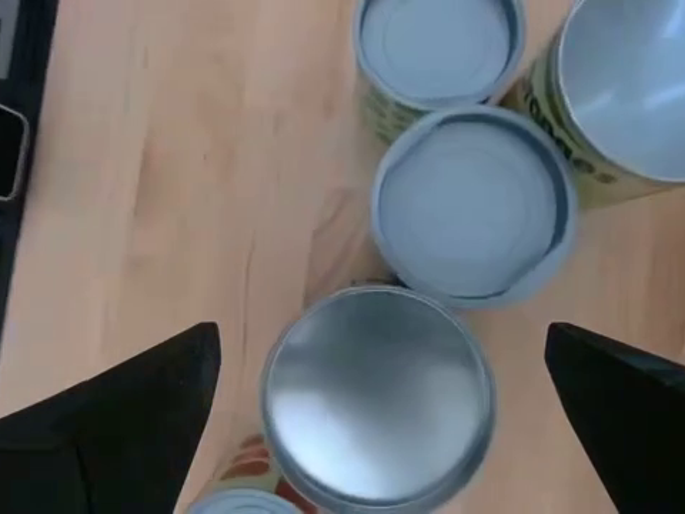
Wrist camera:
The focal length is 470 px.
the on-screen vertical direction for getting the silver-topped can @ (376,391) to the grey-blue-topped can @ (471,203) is up
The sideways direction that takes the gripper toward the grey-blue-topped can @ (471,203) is right.
